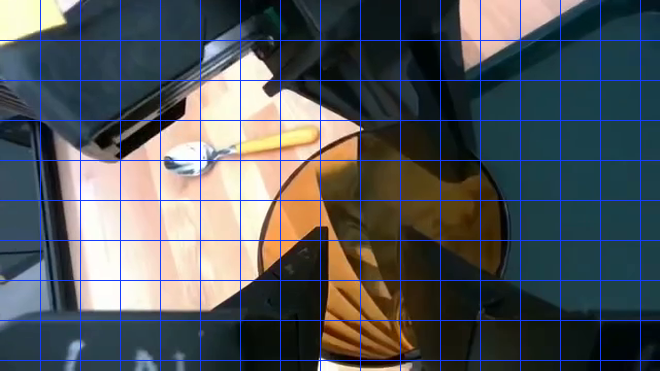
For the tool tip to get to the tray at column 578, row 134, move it 0.194 meters to the right, 0.004 meters up and 0.179 meters forward.
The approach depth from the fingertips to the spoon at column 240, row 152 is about 0.278 meters.
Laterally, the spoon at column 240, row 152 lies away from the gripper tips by 0.118 meters to the left.
